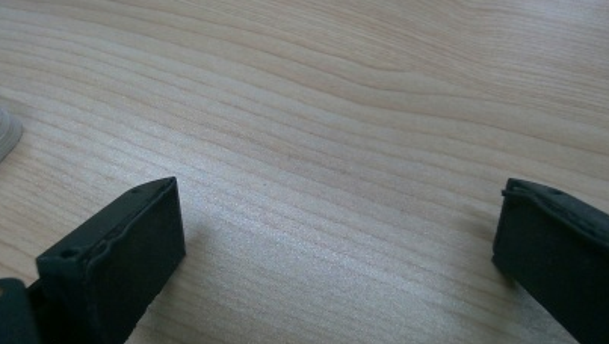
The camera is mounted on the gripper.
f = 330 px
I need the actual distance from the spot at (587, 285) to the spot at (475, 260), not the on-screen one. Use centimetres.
3.5 cm

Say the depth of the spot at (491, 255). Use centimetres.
9.5 cm

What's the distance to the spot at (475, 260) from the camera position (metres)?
0.094 m

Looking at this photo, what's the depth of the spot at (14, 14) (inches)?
5.7 in

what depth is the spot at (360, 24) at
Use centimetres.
13.7 cm

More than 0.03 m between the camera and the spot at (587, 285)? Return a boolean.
true

